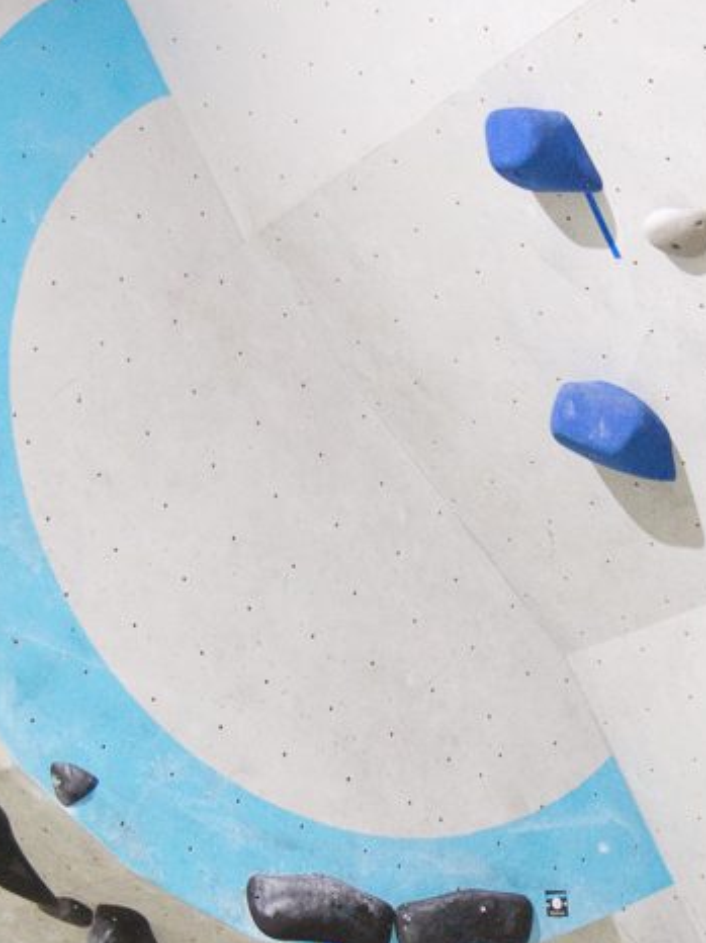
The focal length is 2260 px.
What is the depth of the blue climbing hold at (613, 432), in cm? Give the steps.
Endpoints: (550, 412), (676, 454)
Actual size ≈ 22.4 cm
Apparent size = √((676 - 550)² + (454 - 412)²) = 133 px
Distance = focal length · actual size / apparent size = 2260 · 22.4 / 133 = 380.6 cm
